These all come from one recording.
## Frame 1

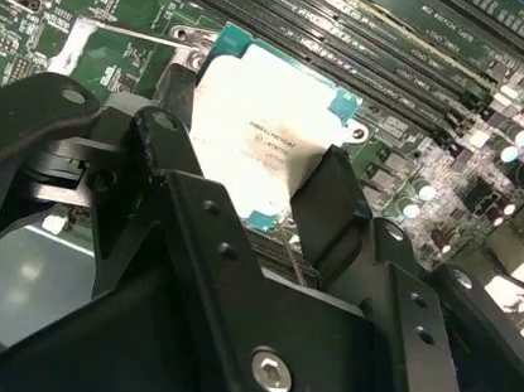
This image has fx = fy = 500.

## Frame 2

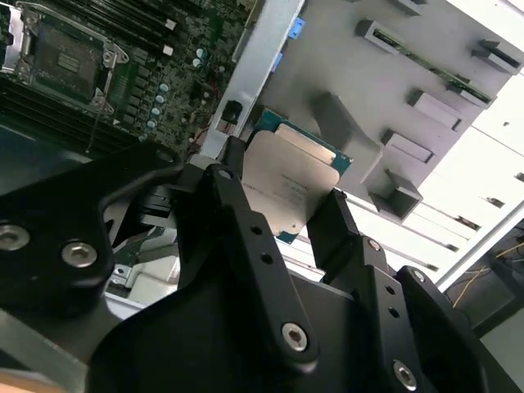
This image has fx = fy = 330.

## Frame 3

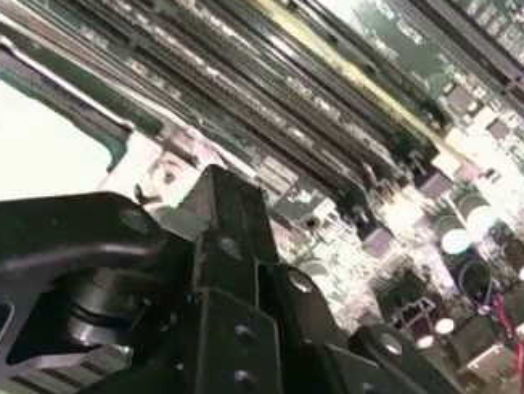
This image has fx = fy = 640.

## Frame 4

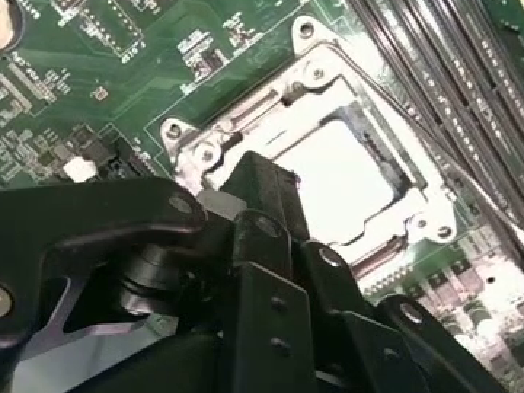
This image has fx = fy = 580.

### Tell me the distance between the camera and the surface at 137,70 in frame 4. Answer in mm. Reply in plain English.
I'd estimate 195 millimetres.

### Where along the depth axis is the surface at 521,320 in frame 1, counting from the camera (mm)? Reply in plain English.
Looks like 264 millimetres.

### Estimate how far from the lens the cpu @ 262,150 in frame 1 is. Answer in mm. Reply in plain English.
It's 147 millimetres away.

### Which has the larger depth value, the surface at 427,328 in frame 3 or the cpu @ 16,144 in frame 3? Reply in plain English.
It's the surface at 427,328 in frame 3.

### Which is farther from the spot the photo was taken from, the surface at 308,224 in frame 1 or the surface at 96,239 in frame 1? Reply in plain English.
My answer is the surface at 308,224 in frame 1.

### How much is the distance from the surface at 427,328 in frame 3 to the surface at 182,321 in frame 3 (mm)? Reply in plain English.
Around 128 millimetres, point to point.

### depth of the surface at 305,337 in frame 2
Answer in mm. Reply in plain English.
I'd estimate 62 millimetres.

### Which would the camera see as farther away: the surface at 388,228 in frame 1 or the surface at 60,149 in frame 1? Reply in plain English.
It's the surface at 388,228 in frame 1.

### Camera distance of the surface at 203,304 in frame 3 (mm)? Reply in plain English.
About 94 millimetres.

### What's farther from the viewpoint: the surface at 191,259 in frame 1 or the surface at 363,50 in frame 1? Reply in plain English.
The surface at 363,50 in frame 1 is the more distant one.

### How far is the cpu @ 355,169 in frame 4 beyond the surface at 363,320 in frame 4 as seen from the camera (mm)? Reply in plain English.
The cpu @ 355,169 in frame 4 is 104 millimetres farther back.

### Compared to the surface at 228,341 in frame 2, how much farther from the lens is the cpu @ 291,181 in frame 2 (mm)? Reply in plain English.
Estimated 78 millimetres.

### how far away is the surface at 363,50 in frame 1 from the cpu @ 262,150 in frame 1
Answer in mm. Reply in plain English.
About 97 millimetres apart.

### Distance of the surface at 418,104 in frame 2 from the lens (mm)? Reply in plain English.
It's about 326 millimetres away.

